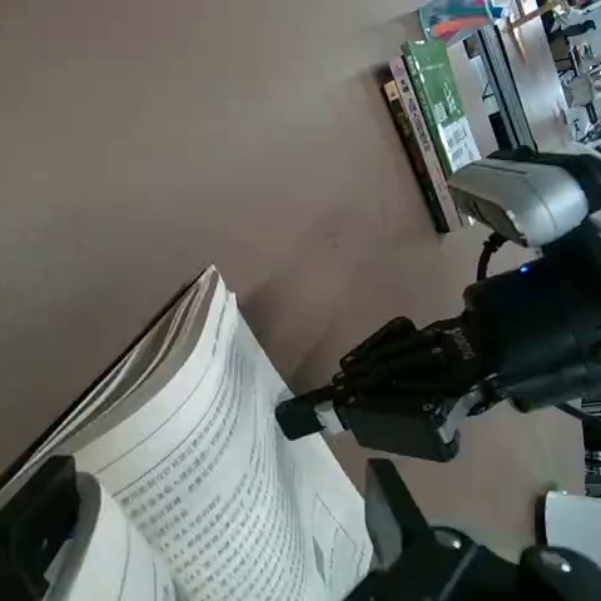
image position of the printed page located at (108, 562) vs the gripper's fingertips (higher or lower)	Lower.
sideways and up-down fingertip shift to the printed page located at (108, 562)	Left: 3.6 centimeters, then down: 2.8 centimeters.
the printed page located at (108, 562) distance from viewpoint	15.0 centimeters.
